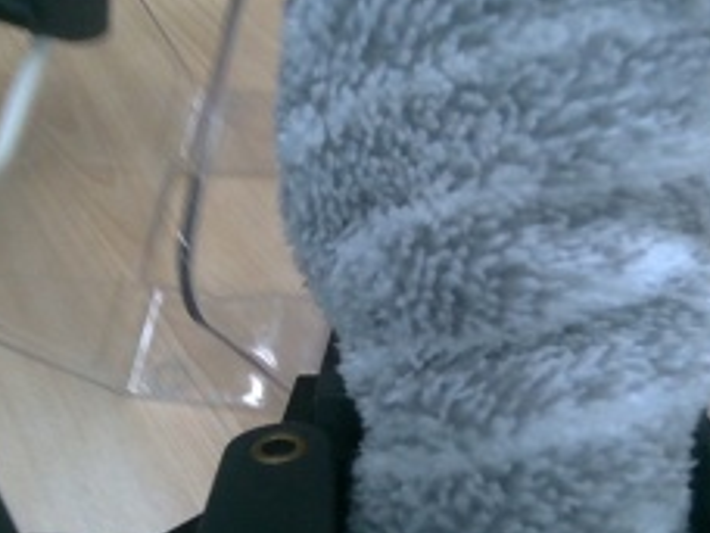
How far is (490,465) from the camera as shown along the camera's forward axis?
6.2 cm

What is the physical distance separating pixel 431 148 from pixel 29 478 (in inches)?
10.22

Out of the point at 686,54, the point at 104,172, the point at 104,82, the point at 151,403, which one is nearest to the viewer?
the point at 686,54

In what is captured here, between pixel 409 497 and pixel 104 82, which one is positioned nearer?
pixel 409 497

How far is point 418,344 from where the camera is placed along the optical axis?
67 millimetres

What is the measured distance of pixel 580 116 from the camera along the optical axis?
2.36 inches

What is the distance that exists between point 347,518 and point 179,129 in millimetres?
275

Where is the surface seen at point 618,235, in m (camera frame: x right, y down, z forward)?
(0.025, -0.003, 0.061)

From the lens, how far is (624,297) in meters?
0.06

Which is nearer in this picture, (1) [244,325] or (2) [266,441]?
(2) [266,441]

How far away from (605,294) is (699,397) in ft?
0.05

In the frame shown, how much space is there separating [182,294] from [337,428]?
0.22m

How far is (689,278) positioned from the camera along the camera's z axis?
62 mm

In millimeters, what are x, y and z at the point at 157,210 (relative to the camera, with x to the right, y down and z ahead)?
(-85, -24, 305)

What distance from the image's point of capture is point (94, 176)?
31.8 centimetres

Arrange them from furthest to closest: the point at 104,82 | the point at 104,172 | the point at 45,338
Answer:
the point at 104,82, the point at 104,172, the point at 45,338

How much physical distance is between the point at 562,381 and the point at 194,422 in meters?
0.22

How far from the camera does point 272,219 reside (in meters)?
0.29

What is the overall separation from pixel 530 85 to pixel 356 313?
28 mm

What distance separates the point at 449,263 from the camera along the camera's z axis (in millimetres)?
64

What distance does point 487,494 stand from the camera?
62 mm

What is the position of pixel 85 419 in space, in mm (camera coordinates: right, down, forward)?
(-104, 60, 273)
